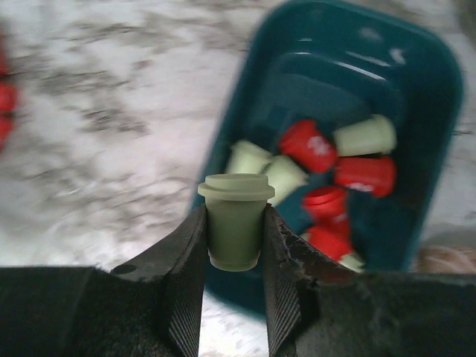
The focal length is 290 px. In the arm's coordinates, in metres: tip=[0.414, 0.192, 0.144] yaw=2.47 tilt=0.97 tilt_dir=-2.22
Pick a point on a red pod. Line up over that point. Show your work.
Red pod: pixel (303, 143)
Where the gripper would land: (228, 215)
Offset right in the image ~ 0.056 m
Offset up in the image ~ 0.058 m
Image right, in the arm's axes = (cos(yaw), sin(yaw)) = (cos(2.47), sin(2.47)) = (-0.783, 0.622)
Image up, in the arm's axes = (-sin(yaw), cos(yaw)) = (-0.622, -0.783)
Move = offset right * image right + offset up * image up = 0.056 * (-0.783, 0.622) + 0.058 * (-0.622, -0.783) = (-0.080, -0.011) m
Goal = tip + move = (0.414, 0.192) + (-0.080, -0.011) = (0.334, 0.181) m
Length of the move = sqrt((-0.080)**2 + (-0.011)**2) = 0.081 m
Already lined up (within 0.02 m)? 0.081 >= 0.02, so no
